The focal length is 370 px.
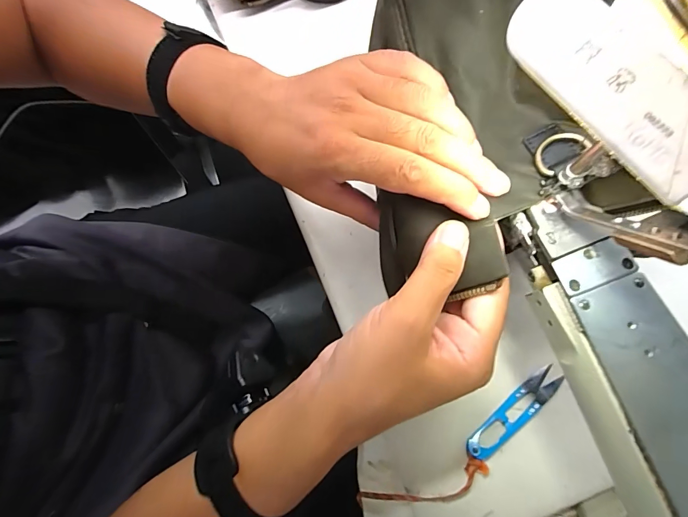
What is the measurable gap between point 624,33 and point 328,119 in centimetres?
13.1

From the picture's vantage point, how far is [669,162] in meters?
0.101

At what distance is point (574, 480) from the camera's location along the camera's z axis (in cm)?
29.6

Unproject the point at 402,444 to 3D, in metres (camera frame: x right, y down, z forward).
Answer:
(0.050, 0.160, 0.318)

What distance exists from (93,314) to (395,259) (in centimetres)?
32.2

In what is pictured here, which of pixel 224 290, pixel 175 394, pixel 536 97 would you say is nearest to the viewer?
pixel 536 97

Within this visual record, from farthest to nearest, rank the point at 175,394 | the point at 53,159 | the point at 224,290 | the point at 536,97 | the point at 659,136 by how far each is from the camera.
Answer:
the point at 53,159 → the point at 224,290 → the point at 175,394 → the point at 536,97 → the point at 659,136

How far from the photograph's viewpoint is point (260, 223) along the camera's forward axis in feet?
1.609

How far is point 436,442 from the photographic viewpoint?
0.311m

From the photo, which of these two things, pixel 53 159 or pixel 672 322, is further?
pixel 53 159

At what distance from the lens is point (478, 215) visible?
0.673ft

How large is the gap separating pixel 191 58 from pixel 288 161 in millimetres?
109

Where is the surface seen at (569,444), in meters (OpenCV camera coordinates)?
(0.186, 0.154, 0.307)

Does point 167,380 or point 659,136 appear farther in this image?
point 167,380

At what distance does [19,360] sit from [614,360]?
0.440 m

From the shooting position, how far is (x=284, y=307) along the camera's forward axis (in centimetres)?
113.1

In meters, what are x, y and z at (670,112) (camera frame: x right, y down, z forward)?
(0.087, -0.039, 0.099)

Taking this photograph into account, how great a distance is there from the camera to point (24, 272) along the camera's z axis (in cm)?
35.4

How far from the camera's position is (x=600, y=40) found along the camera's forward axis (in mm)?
106

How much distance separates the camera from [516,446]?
31.0cm

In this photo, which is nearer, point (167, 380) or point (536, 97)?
point (536, 97)

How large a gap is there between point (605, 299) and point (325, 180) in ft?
0.563

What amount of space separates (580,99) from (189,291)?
46.7cm
